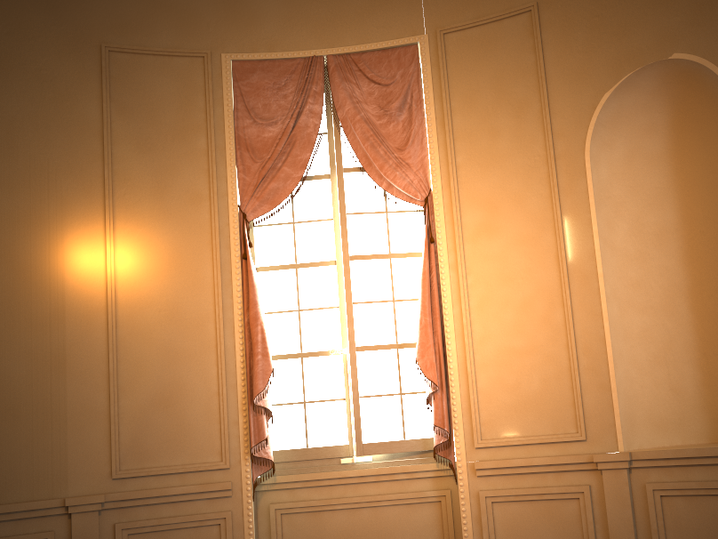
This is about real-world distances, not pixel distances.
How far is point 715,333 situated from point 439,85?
2.40 meters

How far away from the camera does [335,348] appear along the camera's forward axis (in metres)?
5.38

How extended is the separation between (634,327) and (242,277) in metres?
2.54

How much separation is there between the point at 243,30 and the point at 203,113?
0.67 meters

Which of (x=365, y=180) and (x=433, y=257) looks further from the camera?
(x=365, y=180)

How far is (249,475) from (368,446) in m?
0.78

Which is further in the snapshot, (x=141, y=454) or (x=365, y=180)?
(x=365, y=180)

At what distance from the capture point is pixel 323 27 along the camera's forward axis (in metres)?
5.63

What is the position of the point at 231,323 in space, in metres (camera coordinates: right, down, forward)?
(-0.83, 0.35, 5.20)

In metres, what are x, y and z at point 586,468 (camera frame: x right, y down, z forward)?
(1.34, 1.17, 4.53)

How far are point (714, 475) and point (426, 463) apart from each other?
181cm

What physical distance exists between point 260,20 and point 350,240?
167 cm

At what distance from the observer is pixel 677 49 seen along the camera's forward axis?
4.53 metres

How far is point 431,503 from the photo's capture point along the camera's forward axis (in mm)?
5106

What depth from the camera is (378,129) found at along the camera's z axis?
214 inches

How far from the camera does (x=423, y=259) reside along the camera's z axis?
5.12 meters

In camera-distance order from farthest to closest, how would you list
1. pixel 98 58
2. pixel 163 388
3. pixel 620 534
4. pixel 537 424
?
pixel 98 58 → pixel 163 388 → pixel 537 424 → pixel 620 534

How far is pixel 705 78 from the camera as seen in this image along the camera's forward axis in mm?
4578

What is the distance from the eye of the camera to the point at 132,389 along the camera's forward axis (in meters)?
4.99

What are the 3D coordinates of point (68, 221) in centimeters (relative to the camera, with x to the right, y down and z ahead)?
(-180, -30, 508)

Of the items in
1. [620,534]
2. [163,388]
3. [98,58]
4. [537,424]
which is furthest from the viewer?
[98,58]

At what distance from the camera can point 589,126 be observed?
15.8ft

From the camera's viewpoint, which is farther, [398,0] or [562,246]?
[398,0]
